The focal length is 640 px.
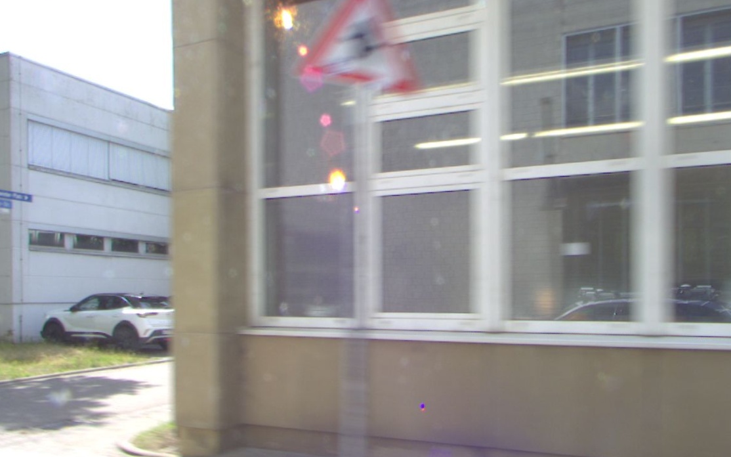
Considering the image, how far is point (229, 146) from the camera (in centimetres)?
590

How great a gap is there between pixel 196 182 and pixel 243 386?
5.97 ft

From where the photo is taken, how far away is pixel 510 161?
5.19m

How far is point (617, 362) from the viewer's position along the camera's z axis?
4.48 m

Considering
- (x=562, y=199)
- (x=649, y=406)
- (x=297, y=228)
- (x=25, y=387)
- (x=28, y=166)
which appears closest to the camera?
(x=649, y=406)

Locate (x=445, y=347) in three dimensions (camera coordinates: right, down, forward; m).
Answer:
(0.64, 0.91, 5.07)

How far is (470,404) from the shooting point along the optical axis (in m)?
4.94

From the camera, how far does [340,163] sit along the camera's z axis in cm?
817

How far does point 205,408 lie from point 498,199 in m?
3.07

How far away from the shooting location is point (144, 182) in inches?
904

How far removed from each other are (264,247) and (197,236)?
64 centimetres

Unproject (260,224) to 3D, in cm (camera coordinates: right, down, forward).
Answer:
(-99, -3, 617)

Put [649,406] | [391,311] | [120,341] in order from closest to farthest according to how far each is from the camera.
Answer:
[649,406], [391,311], [120,341]

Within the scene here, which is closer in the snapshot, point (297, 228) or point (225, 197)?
point (225, 197)

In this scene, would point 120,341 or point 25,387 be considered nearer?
point 25,387

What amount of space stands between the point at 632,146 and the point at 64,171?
16.8 meters

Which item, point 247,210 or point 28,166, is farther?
point 28,166

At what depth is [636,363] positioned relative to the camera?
444 centimetres

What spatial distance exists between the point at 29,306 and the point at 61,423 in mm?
12309

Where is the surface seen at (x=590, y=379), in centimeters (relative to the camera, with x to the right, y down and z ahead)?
(164, 105, 455)

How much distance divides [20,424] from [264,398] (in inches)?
151

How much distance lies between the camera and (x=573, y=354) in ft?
15.2

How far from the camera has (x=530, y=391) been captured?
474cm
